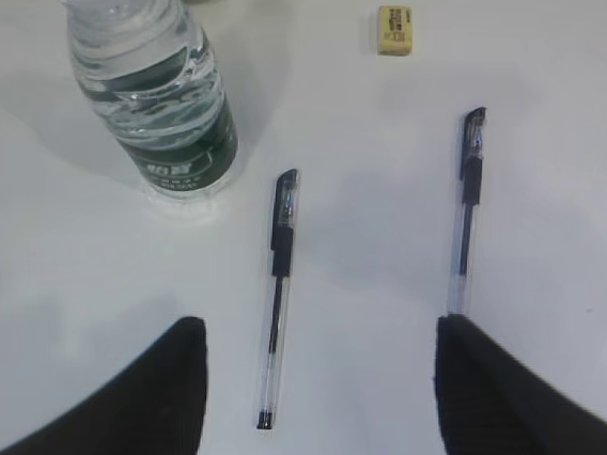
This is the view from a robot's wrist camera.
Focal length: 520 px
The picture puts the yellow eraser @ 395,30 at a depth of 13.9 in.
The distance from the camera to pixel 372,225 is 12.7 in.
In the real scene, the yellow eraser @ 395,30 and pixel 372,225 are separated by 5.4 in, point to point.
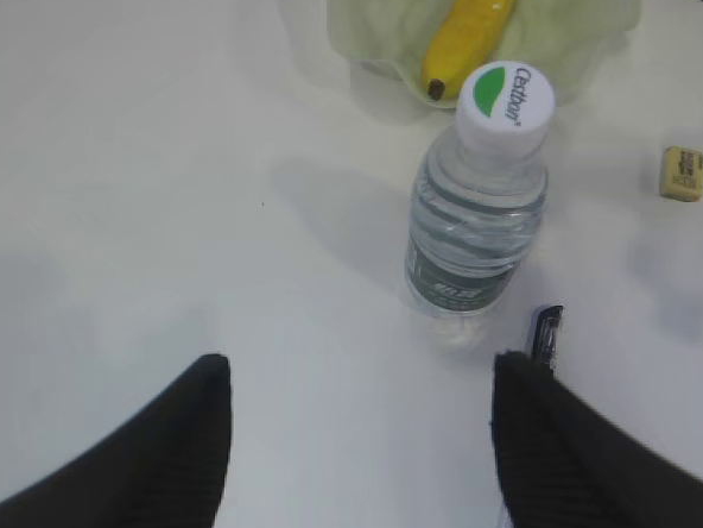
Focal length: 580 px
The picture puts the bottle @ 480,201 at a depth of 9.0 in.
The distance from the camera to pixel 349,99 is 16.4 in.
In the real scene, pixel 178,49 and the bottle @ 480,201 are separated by 12.2 in, point to point.
